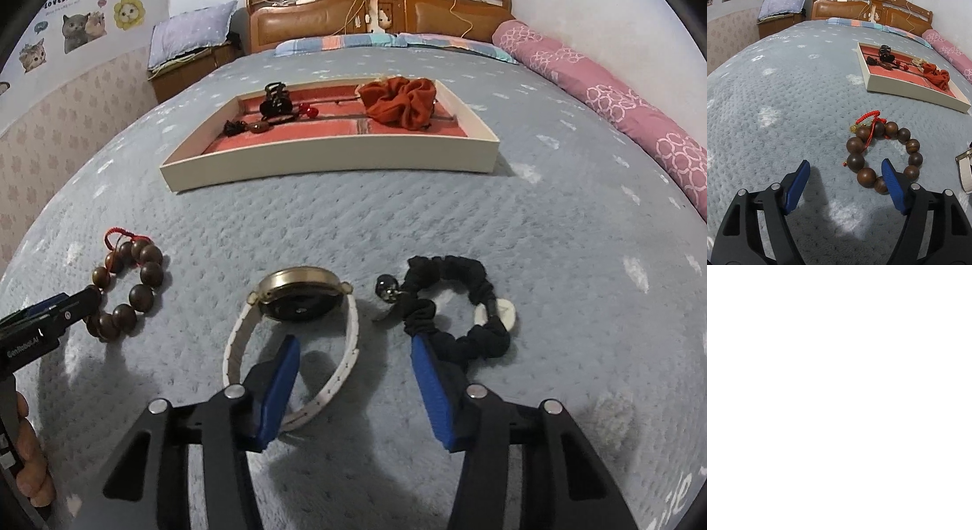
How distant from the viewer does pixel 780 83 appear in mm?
209

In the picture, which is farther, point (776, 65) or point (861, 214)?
point (776, 65)

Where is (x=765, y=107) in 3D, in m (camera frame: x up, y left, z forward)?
(0.038, 0.116, 0.169)

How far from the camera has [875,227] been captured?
9.4 centimetres

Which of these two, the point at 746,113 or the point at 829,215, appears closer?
the point at 829,215

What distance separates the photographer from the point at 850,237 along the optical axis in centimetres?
8.7

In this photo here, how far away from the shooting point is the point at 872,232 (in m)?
0.091

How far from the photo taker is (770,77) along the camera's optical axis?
0.724ft

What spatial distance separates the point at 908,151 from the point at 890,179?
7.4 cm

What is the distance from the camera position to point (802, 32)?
1.935 feet

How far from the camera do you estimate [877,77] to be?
191 millimetres

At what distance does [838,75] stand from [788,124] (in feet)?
0.480

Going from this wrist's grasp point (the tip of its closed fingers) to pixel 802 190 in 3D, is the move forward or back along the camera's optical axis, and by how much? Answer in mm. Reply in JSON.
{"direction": "back", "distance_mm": 44}

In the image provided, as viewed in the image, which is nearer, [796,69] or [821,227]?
[821,227]

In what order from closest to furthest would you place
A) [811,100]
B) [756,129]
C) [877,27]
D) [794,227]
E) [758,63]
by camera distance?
1. [794,227]
2. [756,129]
3. [811,100]
4. [758,63]
5. [877,27]

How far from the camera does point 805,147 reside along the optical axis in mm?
140

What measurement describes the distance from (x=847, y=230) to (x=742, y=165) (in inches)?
5.31

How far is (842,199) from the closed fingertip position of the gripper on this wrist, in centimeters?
3.9

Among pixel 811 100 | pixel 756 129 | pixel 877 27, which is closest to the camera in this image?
pixel 756 129

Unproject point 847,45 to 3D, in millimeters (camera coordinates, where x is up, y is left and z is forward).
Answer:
(338, -27, 404)

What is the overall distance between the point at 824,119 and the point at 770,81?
15.3 cm

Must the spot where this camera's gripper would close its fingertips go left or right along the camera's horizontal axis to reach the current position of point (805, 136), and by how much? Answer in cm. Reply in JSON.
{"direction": "left", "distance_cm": 4.7}

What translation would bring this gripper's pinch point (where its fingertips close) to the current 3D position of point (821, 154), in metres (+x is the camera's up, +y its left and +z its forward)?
(0.008, 0.026, 0.007)

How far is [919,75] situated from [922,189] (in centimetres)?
37.9

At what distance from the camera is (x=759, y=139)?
13.7cm

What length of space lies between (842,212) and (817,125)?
107 mm

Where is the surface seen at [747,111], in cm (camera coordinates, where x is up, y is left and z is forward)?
(3.2, 14.7, 16.0)
